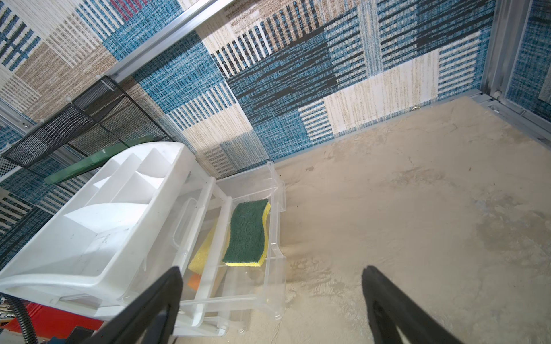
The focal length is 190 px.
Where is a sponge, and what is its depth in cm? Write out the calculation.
Location: (247, 248)
Endpoints: (244, 265), (248, 202)
Apparent size = √((248 − 244)² + (265 − 202)²) = 63 px
Physical size ≈ 11.0 cm
Depth = focal length × physical size ÷ apparent size = 190 × 11.0 ÷ 63 = 33.2 cm
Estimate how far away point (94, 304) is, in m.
0.285
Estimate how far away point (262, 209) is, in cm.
35.6
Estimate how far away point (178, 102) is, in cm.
54.2
